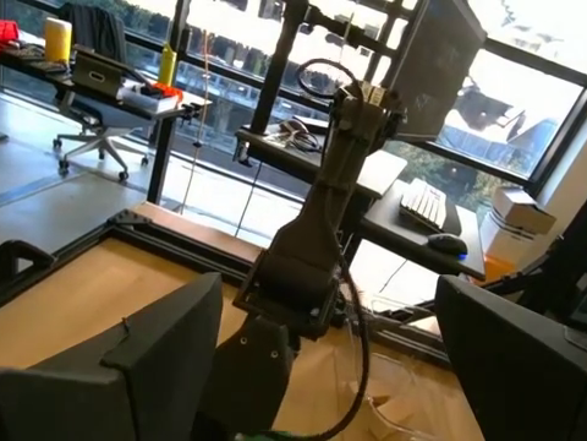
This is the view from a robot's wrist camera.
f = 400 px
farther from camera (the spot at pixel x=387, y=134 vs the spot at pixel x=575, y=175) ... The spot at pixel x=575, y=175
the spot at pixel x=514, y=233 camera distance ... 3.05 meters
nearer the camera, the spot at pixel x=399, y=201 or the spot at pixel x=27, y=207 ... The spot at pixel x=399, y=201
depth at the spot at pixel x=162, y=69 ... 2.39 meters
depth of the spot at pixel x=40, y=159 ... 2.89 meters
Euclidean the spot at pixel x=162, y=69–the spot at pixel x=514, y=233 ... 2.79 meters
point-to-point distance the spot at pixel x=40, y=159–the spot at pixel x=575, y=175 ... 3.94 meters
